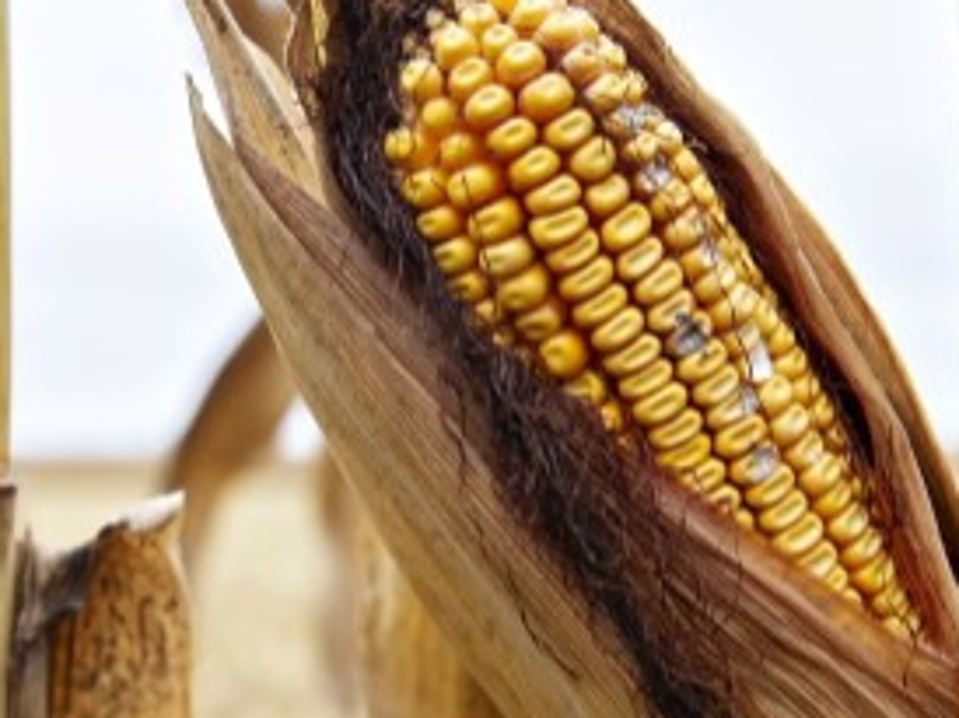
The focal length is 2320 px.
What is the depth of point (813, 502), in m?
0.444
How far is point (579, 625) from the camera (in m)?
0.434
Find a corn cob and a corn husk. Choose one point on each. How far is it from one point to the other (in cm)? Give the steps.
Corn cob: at (624, 274), depth ≈ 42.8 cm
Corn husk: at (670, 604), depth ≈ 43.0 cm
Offset across the image ≈ 6.2 cm
Depth offset = 43.0 − 42.8 = 0.2 cm
Distance = √(offset across the image² + depth offset²) = √(6.2² + 0.2²) = 6.2 cm
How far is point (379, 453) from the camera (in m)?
0.441
